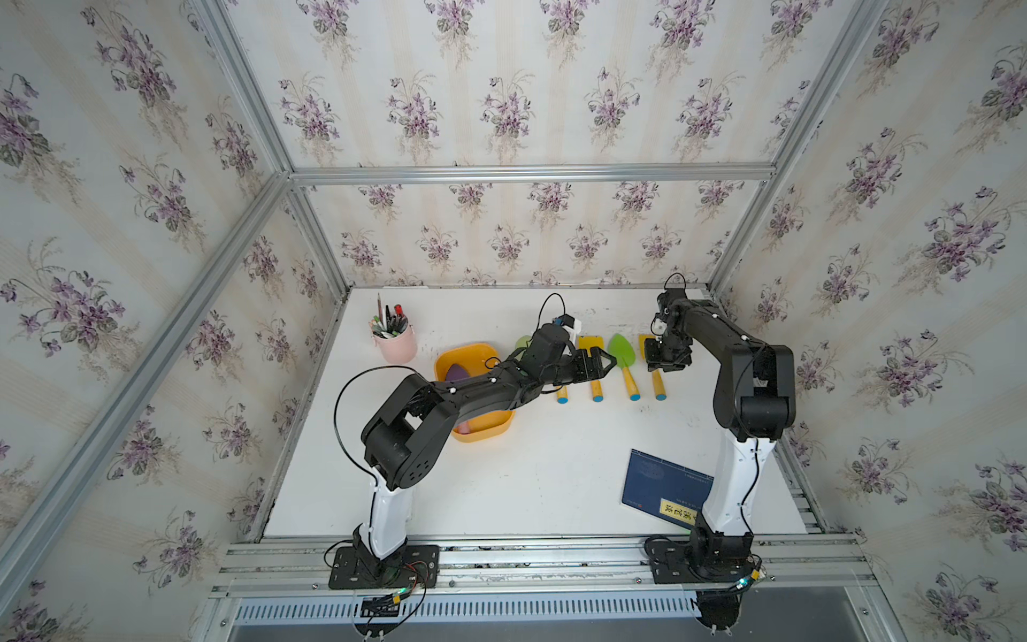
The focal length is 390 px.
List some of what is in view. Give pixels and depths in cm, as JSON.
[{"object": "blue book", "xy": [676, 493], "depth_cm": 83.6}, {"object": "pink pen cup", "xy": [392, 333], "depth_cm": 95.8}]
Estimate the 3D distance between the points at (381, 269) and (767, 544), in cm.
118.7
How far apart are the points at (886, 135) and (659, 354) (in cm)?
58.6
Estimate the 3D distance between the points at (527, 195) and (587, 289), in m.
0.375
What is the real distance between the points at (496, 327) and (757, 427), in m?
0.707
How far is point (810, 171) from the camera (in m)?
0.900
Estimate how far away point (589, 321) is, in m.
1.150
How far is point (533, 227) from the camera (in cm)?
111.6
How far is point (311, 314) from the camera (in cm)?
110.6
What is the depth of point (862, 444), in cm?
78.2
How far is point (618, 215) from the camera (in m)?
1.097
